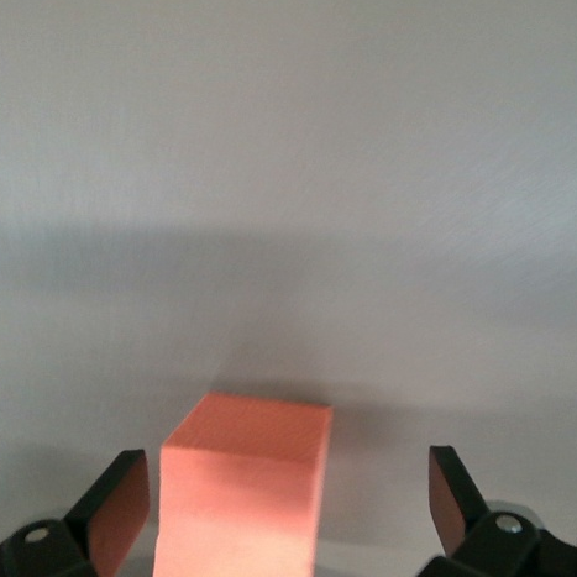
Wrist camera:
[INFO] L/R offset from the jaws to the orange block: left 0.015 m
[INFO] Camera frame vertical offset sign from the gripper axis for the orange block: down
